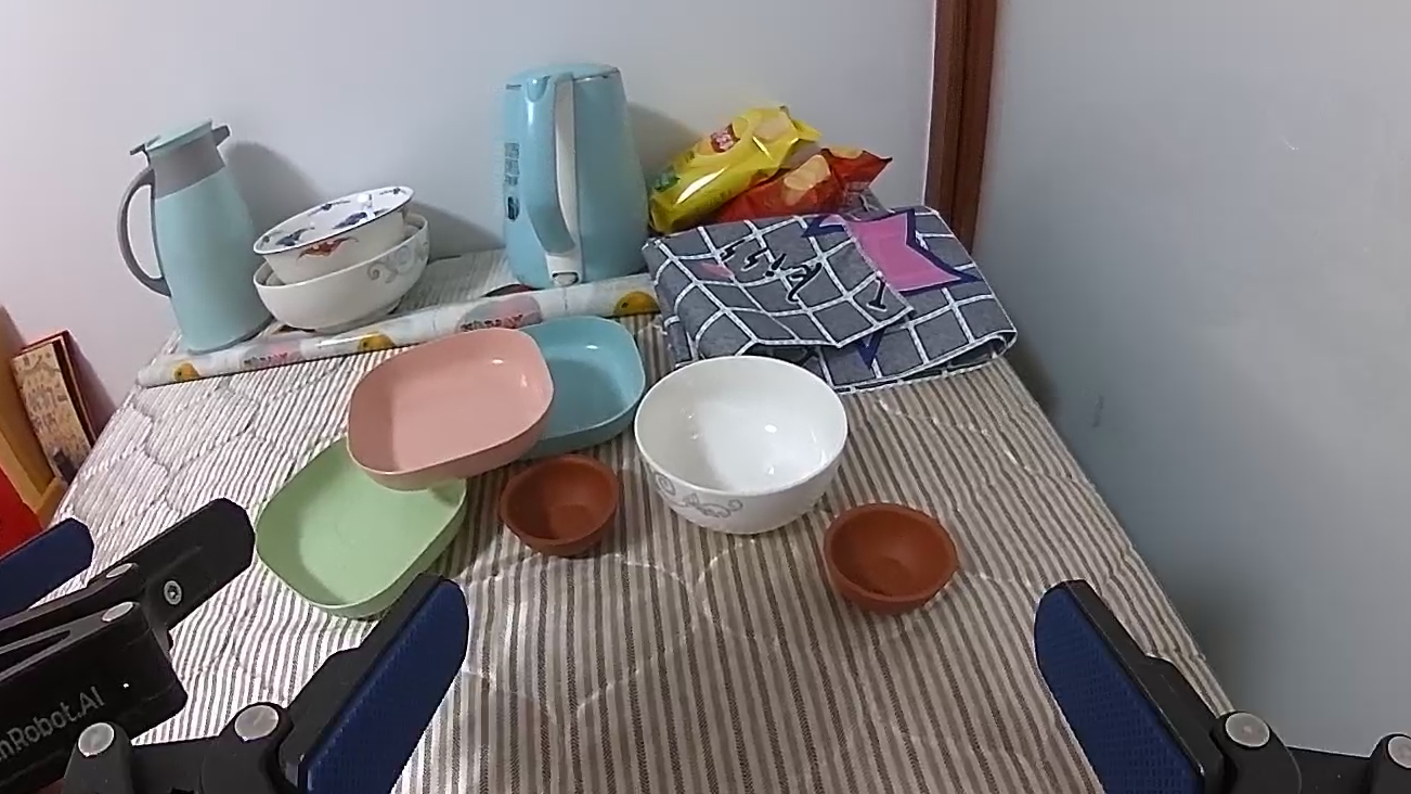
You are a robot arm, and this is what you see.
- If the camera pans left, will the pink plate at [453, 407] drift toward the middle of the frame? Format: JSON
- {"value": "yes"}
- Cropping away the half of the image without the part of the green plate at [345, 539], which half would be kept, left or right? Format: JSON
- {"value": "left"}
